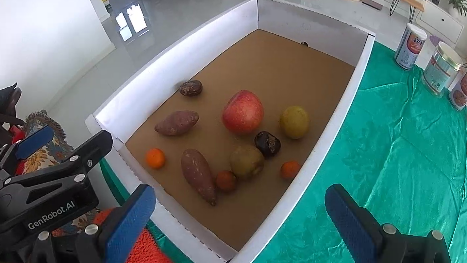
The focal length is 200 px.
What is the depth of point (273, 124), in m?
0.326
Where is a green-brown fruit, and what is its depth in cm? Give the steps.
Position in the image: (246, 163)
Opposite edges: (233, 173), (258, 149)
Apparent span = sqrt((258 - 233)^2 + (173 - 149)^2) = 35 px
True span: about 4.6 cm
Distance = focal length * true span / apparent span = 200 * 4.6 / 35 = 26.3 cm
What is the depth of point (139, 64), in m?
1.368
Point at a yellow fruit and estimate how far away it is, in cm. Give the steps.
Position in the image: (294, 122)
Opposite edges: (294, 105), (294, 140)
Apparent span = 140 - 105 = 35 px
True span: about 5.1 cm
Distance = focal length * true span / apparent span = 200 * 5.1 / 35 = 29.1 cm
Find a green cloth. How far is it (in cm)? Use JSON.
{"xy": [399, 181], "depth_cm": 25.0}
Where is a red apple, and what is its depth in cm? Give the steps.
Position in the image: (243, 112)
Opposite edges: (231, 132), (256, 96)
Apparent span = sqrt((256 - 231)^2 + (132 - 96)^2) = 44 px
True span: about 6.3 cm
Distance = focal length * true span / apparent span = 200 * 6.3 / 44 = 28.6 cm
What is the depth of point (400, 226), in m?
0.211
